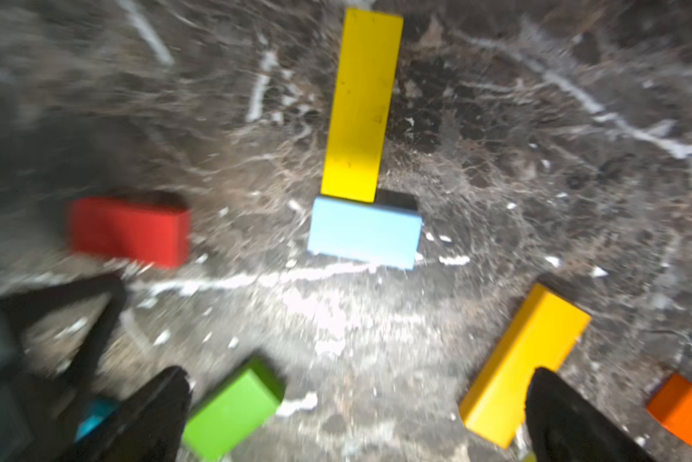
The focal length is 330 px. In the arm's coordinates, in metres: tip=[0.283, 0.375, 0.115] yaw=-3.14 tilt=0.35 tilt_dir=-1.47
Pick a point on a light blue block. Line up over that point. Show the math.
Light blue block: at (370, 233)
Spot straight below the gripper: (362, 265)
Gap right in the picture ≈ 0.005 m
Gap up in the picture ≈ 0.017 m
Picture right, in the arm's axes = (cos(yaw), sin(yaw)) = (cos(-3.14), sin(-3.14)) = (-1.000, -0.002)
Picture up, in the arm's axes = (-sin(yaw), cos(yaw)) = (0.002, -1.000)
Move = gap right · picture right + gap up · picture up = 0.005 · (-1.000, -0.002) + 0.017 · (0.002, -1.000) = (-0.005, -0.017) m
New position = tip + move = (0.283, 0.375) + (-0.005, -0.017) = (0.278, 0.358) m
Length of the move = √((-0.005)² + (-0.017)²) = 0.018 m
Lined up before the move (within 0.02 m)? 0.018 < 0.02, so yes
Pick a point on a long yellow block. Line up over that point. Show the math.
Long yellow block: at (370, 30)
Spot straight below the gripper: (362, 265)
Gap right in the picture ≈ 0.003 m
Gap up in the picture ≈ 0.116 m
Picture right, in the arm's axes = (cos(yaw), sin(yaw)) = (cos(-3.14), sin(-3.14)) = (-1.000, -0.002)
Picture up, in the arm's axes = (-sin(yaw), cos(yaw)) = (0.002, -1.000)
Move = gap right · picture right + gap up · picture up = 0.003 · (-1.000, -0.002) + 0.116 · (0.002, -1.000) = (-0.003, -0.116) m
New position = tip + move = (0.283, 0.375) + (-0.003, -0.116) = (0.280, 0.259) m
Length of the move = √((-0.003)² + (-0.116)²) = 0.116 m
Lined up before the move (within 0.02 m)? 0.116 ≥ 0.02, so no
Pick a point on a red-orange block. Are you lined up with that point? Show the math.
Red-orange block: at (116, 227)
Spot straight below the gripper: (362, 265)
Gap right in the picture ≈ -0.138 m
Gap up in the picture ≈ 0.018 m
Picture right, in the arm's axes = (cos(yaw), sin(yaw)) = (cos(-3.14), sin(-3.14)) = (-1.000, -0.002)
Picture up, in the arm's axes = (-sin(yaw), cos(yaw)) = (0.002, -1.000)
Move = gap right · picture right + gap up · picture up = -0.138 · (-1.000, -0.002) + 0.018 · (0.002, -1.000) = (0.138, -0.018) m
New position = tip + move = (0.283, 0.375) + (0.138, -0.018) = (0.421, 0.357) m
Length of the move = √(0.138² + (-0.018)²) = 0.139 m
Lined up (within 0.02 m)? 0.139 ≥ 0.02, so no
